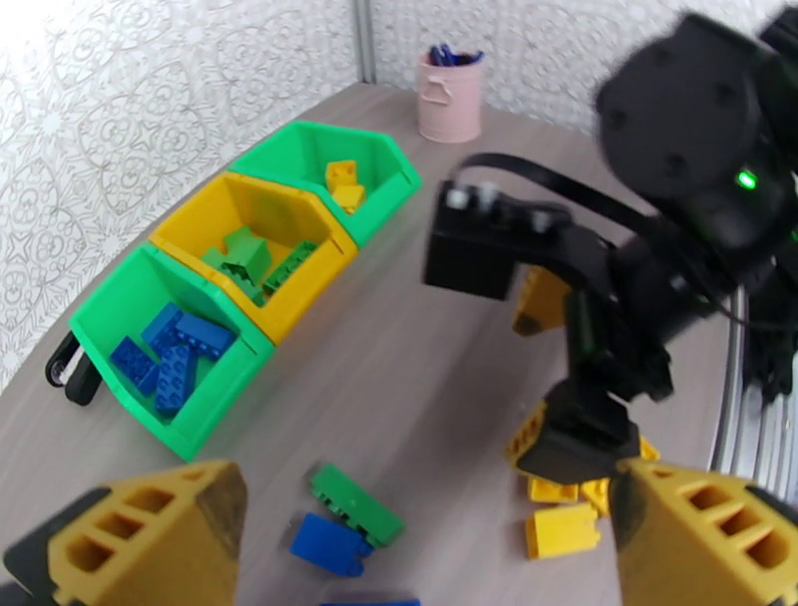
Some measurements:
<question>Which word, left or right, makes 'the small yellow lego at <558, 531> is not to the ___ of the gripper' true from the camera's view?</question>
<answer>left</answer>
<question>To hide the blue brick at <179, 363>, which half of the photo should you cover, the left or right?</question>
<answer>left</answer>
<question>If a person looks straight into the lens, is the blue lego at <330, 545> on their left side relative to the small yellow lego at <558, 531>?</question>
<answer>no</answer>
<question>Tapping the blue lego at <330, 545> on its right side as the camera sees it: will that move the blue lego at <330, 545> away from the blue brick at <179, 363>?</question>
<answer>no</answer>
